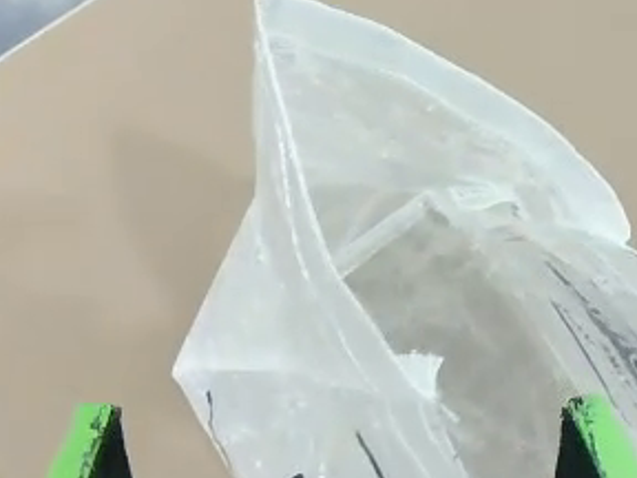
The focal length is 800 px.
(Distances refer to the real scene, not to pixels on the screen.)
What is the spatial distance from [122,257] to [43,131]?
77mm

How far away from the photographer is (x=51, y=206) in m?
0.40

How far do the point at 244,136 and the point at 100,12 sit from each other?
3.94 inches

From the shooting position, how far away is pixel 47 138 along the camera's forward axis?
0.40m

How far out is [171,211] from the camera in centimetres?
40.8

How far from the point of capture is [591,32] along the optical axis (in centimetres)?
45.2

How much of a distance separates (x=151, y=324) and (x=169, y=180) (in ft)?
0.25

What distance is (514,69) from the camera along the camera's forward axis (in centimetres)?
43.6

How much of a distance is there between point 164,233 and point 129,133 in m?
0.05

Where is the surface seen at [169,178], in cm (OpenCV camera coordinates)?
(-7.7, -3.1, 40.7)

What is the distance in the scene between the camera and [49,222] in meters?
0.40

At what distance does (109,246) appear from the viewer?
1.329 ft

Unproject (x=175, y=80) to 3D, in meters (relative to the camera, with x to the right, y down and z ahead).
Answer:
(-0.074, -0.081, 0.404)

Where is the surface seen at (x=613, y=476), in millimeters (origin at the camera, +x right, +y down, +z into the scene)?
(45, 37, 114)

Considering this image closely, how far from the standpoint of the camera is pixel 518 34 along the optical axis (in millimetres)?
439

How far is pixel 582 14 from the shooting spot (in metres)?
0.45
